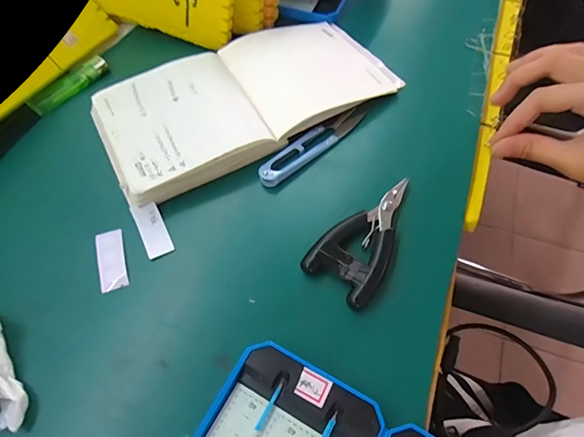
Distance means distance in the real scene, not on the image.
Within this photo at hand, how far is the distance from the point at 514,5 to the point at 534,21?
27.27 inches

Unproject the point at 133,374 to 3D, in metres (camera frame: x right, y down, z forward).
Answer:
(-0.096, 0.094, 0.242)

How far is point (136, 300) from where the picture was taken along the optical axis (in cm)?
26.7

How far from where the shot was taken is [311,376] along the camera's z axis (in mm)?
228

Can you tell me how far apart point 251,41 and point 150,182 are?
0.18 m

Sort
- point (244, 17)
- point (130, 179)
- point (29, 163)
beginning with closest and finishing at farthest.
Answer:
point (130, 179) < point (29, 163) < point (244, 17)

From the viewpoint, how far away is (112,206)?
31.3cm

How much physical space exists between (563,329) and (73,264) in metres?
0.42

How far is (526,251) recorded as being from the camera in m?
1.16

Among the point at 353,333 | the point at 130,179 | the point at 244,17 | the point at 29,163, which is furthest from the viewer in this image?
the point at 244,17

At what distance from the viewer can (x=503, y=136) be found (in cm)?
30.1

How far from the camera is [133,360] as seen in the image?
247mm

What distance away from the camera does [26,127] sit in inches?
13.79

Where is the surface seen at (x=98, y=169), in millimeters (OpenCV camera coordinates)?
(-162, -41, 336)

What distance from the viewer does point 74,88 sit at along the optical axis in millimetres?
367

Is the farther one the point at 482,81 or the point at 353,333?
the point at 482,81

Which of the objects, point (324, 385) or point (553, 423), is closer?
point (324, 385)

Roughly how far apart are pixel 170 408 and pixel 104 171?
201 mm

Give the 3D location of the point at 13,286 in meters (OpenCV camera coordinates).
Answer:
(-0.191, 0.047, 0.275)

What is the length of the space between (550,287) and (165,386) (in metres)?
1.21

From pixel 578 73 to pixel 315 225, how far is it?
0.21 metres

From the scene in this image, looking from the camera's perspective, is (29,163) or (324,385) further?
(29,163)

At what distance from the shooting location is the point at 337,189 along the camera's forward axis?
0.31 meters
